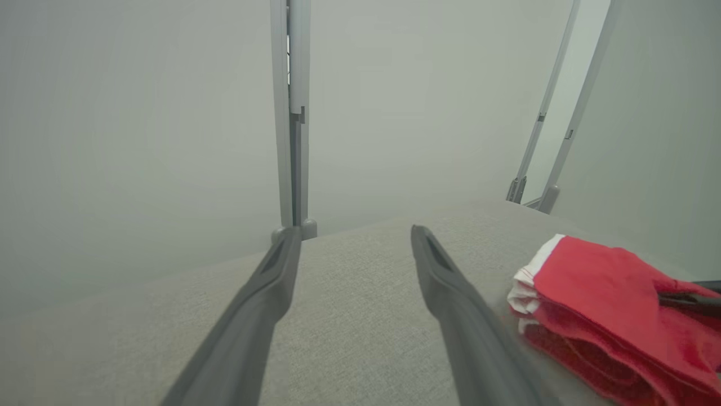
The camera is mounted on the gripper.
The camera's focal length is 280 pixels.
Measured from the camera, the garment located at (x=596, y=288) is 21.7 cm away.
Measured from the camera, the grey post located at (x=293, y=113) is 56.2 cm away.
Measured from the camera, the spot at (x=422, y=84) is 70.4 cm away.
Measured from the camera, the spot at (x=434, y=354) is 21.3 cm away.
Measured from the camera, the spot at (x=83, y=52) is 35.0 cm away.
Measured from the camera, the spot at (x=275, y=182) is 59.5 cm away.
